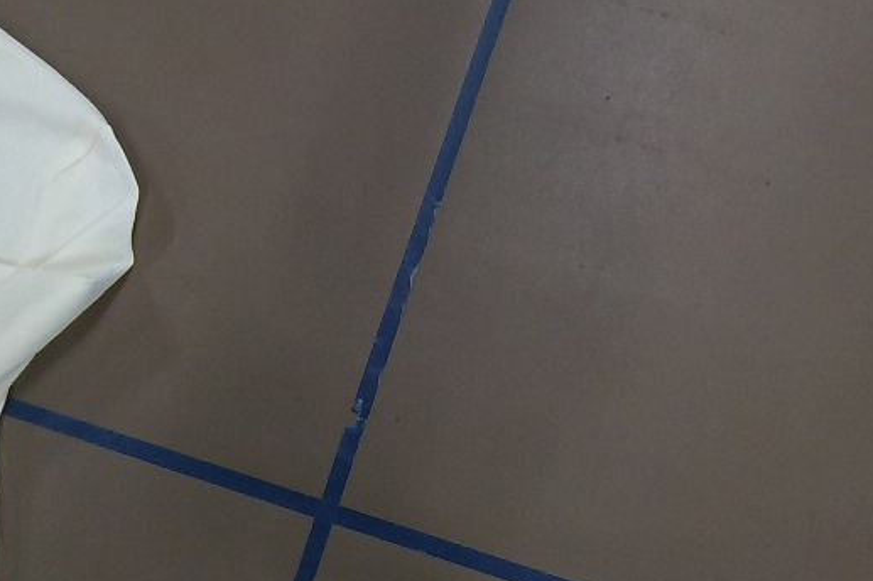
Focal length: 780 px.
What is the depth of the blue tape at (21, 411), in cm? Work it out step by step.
True span ≈ 17.9 cm
Opposite edges: (5, 405), (316, 508)
Apparent span = √((316 − 5)² + (508 − 405)²) = 328 px
Distance = focal length × true span / apparent span = 780 × 17.9 / 328 = 42.6 cm
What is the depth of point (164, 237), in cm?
43.6
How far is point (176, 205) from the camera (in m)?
0.439
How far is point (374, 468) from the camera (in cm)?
41.5
